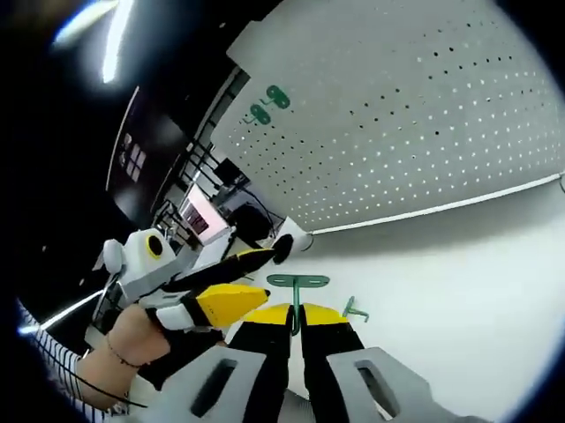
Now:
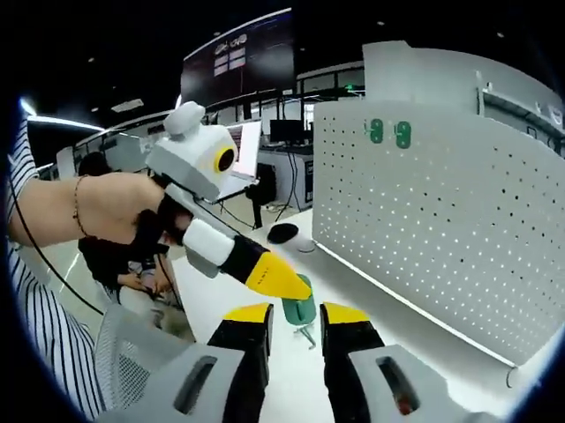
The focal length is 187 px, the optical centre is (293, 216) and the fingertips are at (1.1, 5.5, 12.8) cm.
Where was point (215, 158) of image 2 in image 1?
[148, 252]
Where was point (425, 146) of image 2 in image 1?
[299, 88]
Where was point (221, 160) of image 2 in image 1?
[153, 249]
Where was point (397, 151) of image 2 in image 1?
[286, 111]
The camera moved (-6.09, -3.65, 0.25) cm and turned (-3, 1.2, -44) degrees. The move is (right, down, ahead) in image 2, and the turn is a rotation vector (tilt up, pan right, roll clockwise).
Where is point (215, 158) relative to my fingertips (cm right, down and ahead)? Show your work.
In image 1: (148, 252)
Lens distortion: too large to triangulate
Depth: about 14.4 cm
Right of the camera: about -6.6 cm
Down from the camera: about -5.0 cm
From the fingertips = (right, down, depth) - fingertips = (-6.6, -5.0, 14.4) - (1.1, 5.5, 12.8) = (-7.7, -10.5, 1.6) cm
Is that point where the fingertips would close? no
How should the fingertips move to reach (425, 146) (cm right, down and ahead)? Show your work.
In image 1: (299, 88)
Lens distortion: too large to triangulate
Depth: about 21.7 cm
Right of the camera: about 19.9 cm
Down from the camera: about -10.6 cm
From the fingertips = (right, down, depth) - fingertips = (19.9, -10.6, 21.7) - (1.1, 5.5, 12.8) = (18.8, -16.1, 8.9) cm
Is that point where the fingertips would close? no
